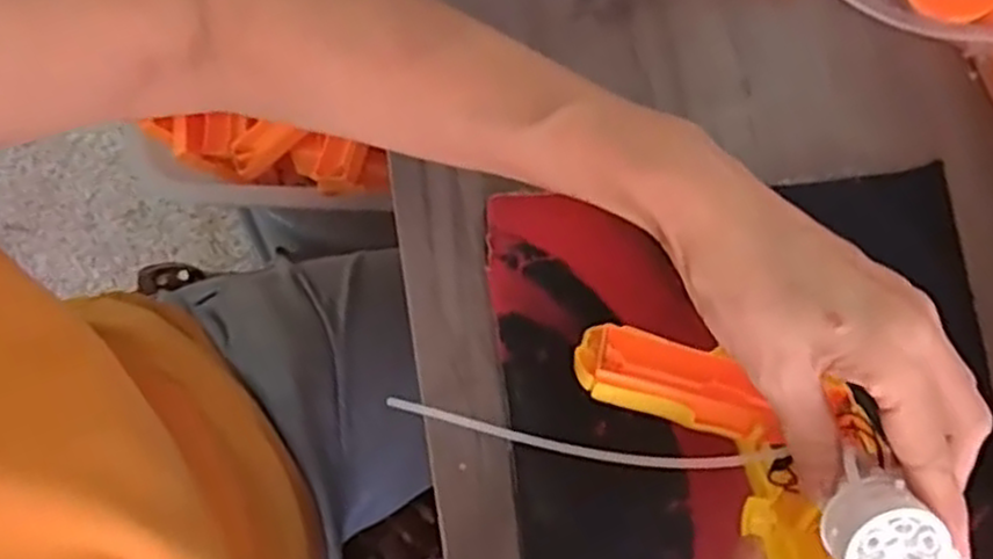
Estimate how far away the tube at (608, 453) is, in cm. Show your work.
Edge pixels: (388, 405), (783, 456)
Real size ≈ 17.2 cm
Size in the image = √((783 − 388)² + (456 − 405)²) = 398 px
Focal length ≈ 840 px
Depth = focal length × real size ÷ size in the image = 840 × 17.2 ÷ 398 = 36.3 cm
